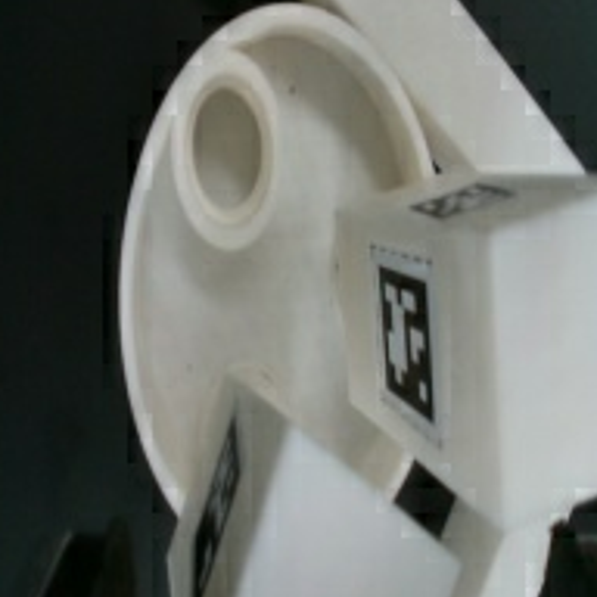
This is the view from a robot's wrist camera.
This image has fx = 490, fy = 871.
Could you estimate how far point (548, 433) is from the camera, in cm? Digits only.
=> 10.0
Can you tell if point (340, 101) is more than 40 centimetres away from the camera?
=> nope
Range to point (312, 499), in cm? Digits only.
=> 8.0
What is the depth value of point (82, 63), in cm? Digits only.
=> 16.4
